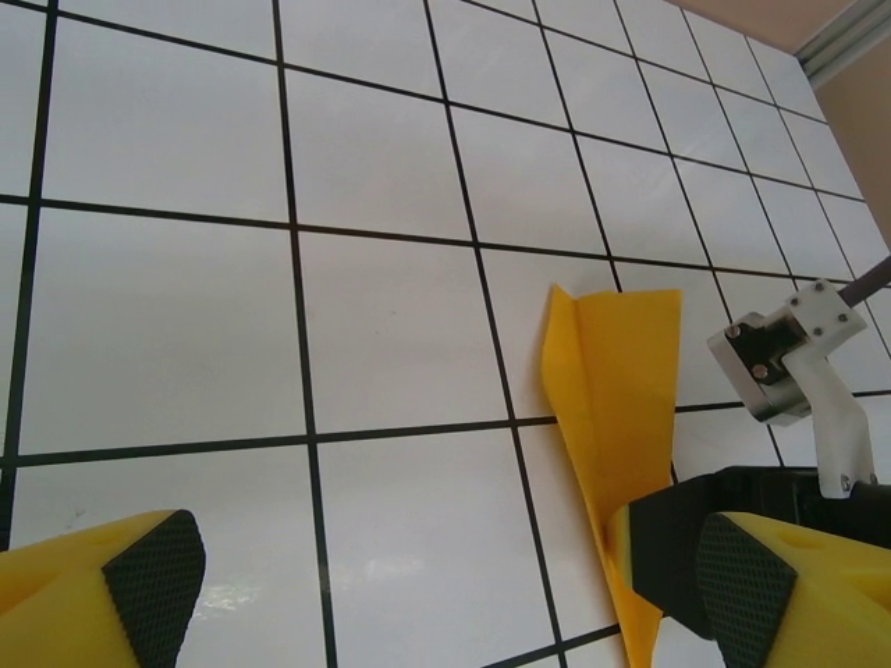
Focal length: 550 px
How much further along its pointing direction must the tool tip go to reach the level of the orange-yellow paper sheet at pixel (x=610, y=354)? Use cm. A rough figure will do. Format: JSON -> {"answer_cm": 20}
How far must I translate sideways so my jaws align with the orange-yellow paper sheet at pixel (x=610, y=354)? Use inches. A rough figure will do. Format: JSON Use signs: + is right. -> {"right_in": 4}
